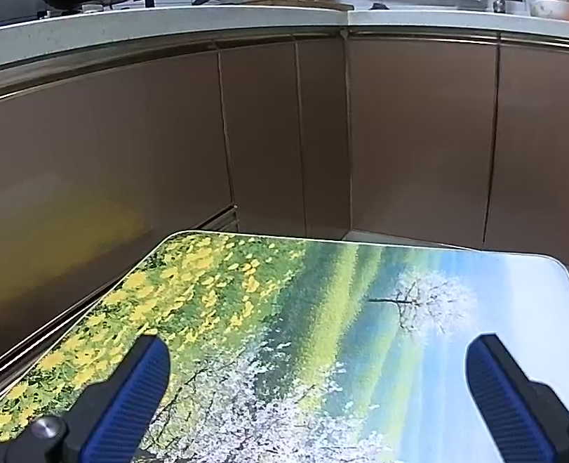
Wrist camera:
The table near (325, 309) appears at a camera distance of 18.6 in.
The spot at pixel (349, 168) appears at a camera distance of 53.3 in.
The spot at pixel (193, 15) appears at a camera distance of 25.0 in.
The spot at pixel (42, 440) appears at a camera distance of 2.7 in.
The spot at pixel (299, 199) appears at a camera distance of 43.1 in.
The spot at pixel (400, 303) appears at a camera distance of 18.4 in.
